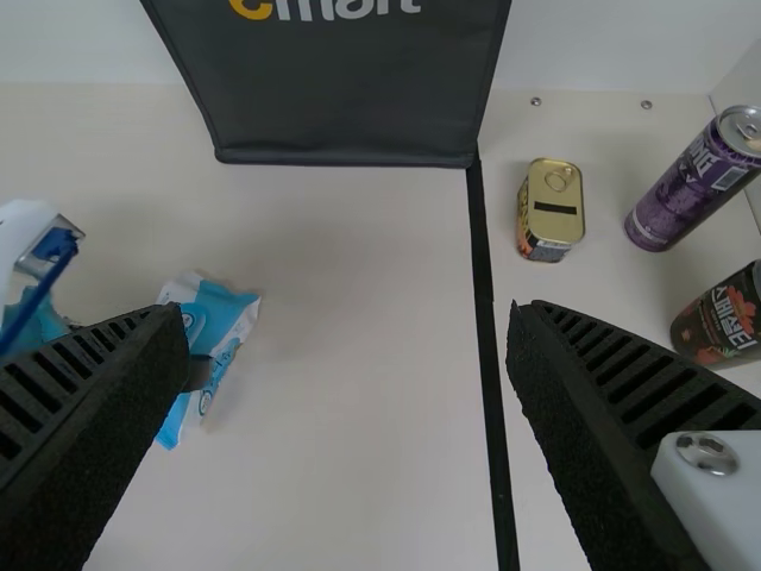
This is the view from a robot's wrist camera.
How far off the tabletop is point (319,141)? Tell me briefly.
It's 1.3 inches up.
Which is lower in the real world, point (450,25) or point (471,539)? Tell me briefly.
It's point (471,539).
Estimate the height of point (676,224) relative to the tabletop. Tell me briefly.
Its height is 2.2 inches.
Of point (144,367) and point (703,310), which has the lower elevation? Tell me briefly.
Point (703,310) is lower.
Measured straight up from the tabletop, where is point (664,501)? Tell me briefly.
It's 14.4 inches up.
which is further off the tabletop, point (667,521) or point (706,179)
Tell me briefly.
Point (667,521) is higher.
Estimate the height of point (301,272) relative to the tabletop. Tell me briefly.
Its height is 0.0 inches.
